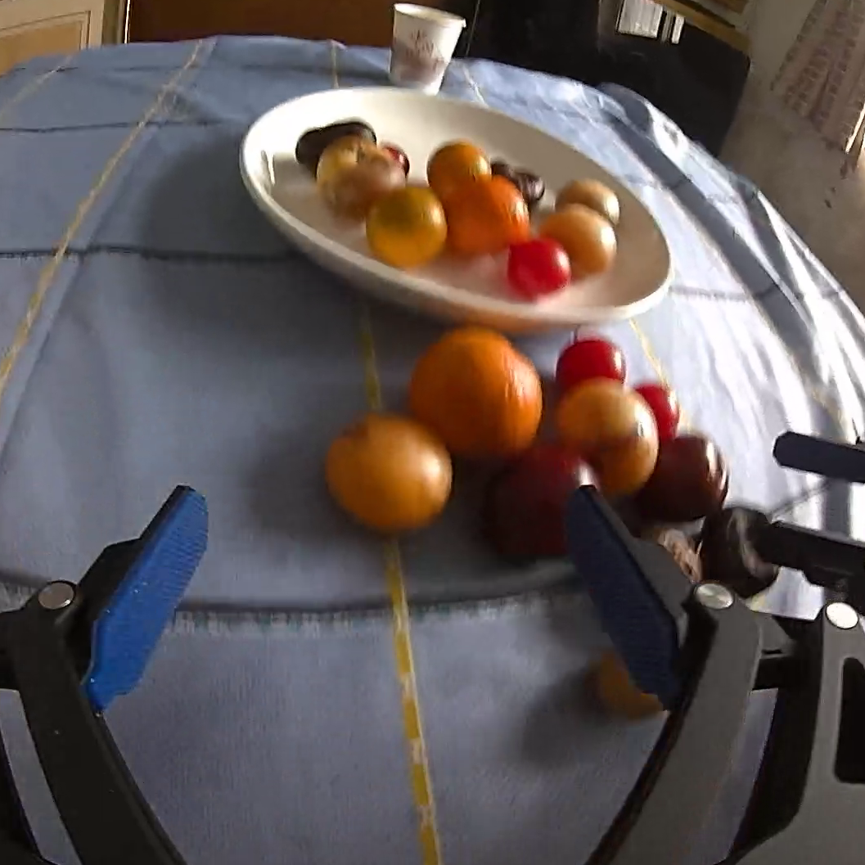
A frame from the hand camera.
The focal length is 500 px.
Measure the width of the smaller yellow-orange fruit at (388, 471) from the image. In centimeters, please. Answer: 3.9 centimeters.
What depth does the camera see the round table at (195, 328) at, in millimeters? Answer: 202 millimeters.
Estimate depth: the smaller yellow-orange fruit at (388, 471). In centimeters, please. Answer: 14.6 centimeters.
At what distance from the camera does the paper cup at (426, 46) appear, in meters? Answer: 0.417 meters.
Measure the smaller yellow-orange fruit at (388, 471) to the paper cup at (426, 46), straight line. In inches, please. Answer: 17.0 inches.
